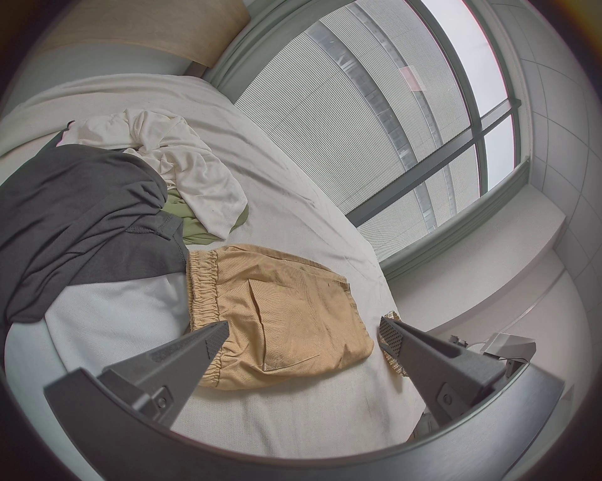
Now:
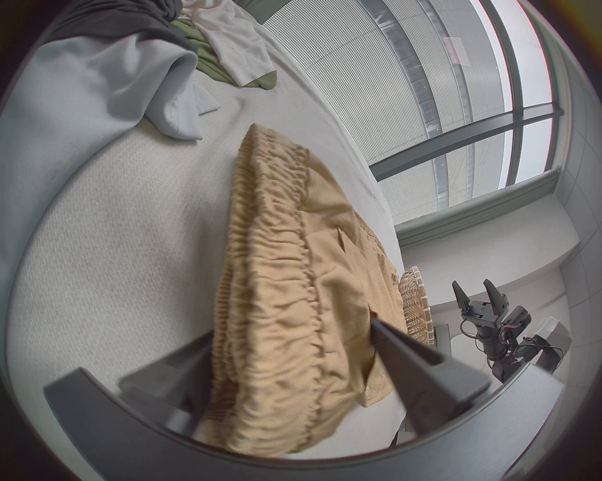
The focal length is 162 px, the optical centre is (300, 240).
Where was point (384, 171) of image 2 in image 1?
[373, 209]
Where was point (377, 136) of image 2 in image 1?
[358, 180]
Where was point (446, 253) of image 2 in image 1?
[446, 269]
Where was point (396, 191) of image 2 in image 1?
[385, 224]
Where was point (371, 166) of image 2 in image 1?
[357, 207]
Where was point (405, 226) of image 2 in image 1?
[400, 254]
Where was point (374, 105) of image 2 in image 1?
[350, 153]
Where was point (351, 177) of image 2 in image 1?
[328, 251]
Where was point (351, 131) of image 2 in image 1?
[333, 181]
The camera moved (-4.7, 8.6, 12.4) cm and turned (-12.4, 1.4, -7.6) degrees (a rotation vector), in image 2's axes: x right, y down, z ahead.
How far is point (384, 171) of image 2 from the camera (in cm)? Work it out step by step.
In image 1: (373, 209)
Lens distortion: too large to triangulate
Depth by eye ~ 118.2 cm
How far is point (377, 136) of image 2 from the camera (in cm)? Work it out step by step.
In image 1: (358, 180)
Lens distortion: too large to triangulate
Depth by eye ~ 104.0 cm
